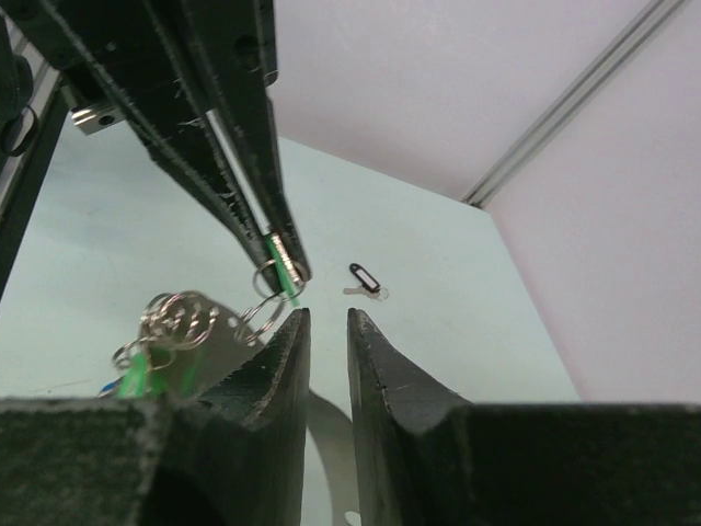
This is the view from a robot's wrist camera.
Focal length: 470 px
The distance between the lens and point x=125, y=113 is 13.1cm.
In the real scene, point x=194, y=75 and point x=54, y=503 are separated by 11.9cm, point to point.
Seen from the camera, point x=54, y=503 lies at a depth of 2.9cm.
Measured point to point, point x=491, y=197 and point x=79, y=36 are 88.6cm apart.
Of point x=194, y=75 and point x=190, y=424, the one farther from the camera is point x=194, y=75.
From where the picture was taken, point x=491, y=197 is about 92.3cm away.
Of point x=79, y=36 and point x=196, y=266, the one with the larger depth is point x=196, y=266.
